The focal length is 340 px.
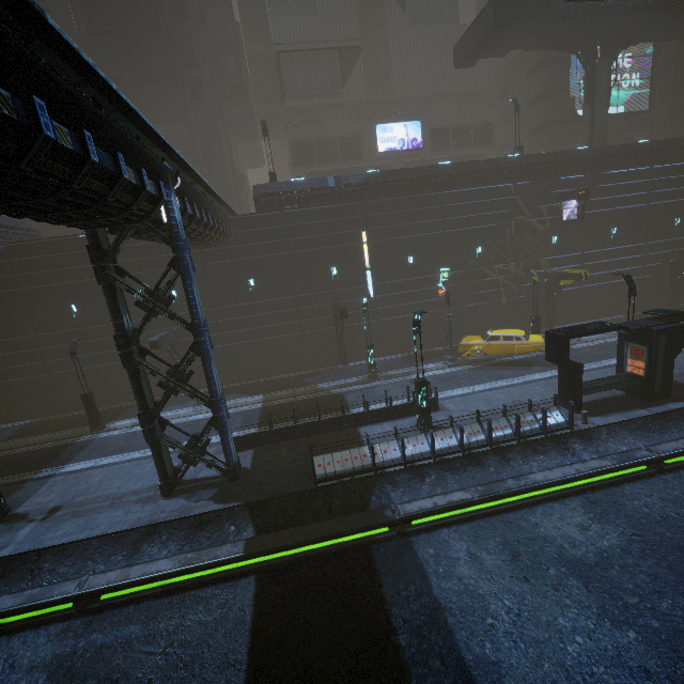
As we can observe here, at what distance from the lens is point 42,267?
22.7 m

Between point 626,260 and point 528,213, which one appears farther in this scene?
point 626,260

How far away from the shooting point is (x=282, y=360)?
26.7m

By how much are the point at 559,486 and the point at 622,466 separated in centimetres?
238

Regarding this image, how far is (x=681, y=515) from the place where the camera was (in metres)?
10.8

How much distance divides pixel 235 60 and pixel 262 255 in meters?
27.8

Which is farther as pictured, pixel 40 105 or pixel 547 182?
pixel 547 182

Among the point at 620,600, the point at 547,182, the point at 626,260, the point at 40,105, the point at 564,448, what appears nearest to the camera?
the point at 40,105

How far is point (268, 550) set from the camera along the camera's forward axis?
1084 cm

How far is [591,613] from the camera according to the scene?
27.7ft

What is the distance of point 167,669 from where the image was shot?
8.52 metres

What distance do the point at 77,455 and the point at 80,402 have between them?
883cm

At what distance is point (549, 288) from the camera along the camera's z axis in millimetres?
28062

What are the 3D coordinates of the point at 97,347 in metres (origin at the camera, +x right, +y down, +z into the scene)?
(-17.32, 0.42, 24.25)

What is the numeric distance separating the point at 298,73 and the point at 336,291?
2698 centimetres

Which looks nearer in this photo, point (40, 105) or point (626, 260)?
point (40, 105)

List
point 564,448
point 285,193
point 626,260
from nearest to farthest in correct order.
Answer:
point 564,448 < point 285,193 < point 626,260

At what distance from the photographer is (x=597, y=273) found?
95.6ft

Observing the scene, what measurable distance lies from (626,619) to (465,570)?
3.69m

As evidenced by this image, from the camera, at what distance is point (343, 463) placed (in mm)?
13375

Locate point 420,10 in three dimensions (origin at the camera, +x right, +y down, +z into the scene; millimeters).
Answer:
(8427, -35598, 36688)

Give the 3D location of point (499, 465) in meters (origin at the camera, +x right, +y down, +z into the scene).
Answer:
(6.24, 4.88, 13.53)

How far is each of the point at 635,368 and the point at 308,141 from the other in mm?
35944
